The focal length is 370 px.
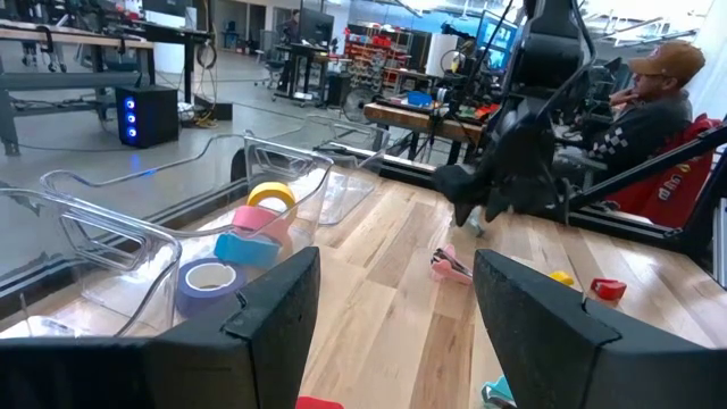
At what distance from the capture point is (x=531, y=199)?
464 mm

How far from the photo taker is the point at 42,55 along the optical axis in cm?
333.7

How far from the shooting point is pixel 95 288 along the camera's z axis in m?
0.335

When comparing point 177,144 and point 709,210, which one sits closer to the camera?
point 709,210

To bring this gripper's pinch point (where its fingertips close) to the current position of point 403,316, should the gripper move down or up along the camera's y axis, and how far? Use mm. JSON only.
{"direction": "down", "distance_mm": 91}

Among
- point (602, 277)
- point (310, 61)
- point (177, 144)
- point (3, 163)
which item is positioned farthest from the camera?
point (310, 61)

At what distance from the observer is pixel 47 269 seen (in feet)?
1.058

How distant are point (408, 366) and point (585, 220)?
564mm

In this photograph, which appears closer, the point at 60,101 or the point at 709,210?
the point at 709,210

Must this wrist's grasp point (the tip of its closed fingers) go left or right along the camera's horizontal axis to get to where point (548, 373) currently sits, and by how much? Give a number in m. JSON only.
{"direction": "right", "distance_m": 0.026}

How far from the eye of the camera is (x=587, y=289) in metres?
0.488

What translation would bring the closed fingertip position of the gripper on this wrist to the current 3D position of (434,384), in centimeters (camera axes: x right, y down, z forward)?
(4.6, 12.6, 19.0)

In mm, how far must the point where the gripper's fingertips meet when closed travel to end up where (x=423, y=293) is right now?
319

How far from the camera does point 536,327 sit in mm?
75

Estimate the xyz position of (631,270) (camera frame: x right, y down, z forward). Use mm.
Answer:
(410, 98, 564)

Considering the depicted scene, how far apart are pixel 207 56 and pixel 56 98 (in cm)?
166.7

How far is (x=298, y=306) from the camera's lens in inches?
3.24

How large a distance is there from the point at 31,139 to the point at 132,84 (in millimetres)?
946

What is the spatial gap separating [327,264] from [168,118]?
3.689m

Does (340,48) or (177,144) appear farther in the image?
(340,48)

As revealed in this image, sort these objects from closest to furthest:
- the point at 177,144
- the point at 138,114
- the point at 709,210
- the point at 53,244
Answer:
the point at 53,244, the point at 709,210, the point at 138,114, the point at 177,144

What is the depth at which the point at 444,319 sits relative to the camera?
1.240ft

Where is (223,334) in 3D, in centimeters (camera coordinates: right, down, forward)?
(-2.3, 2.1, 6.0)

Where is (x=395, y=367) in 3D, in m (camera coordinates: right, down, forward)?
(0.025, 0.135, 0.310)

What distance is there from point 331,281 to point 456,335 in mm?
143

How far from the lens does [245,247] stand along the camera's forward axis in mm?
364

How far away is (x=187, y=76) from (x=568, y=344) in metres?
4.871
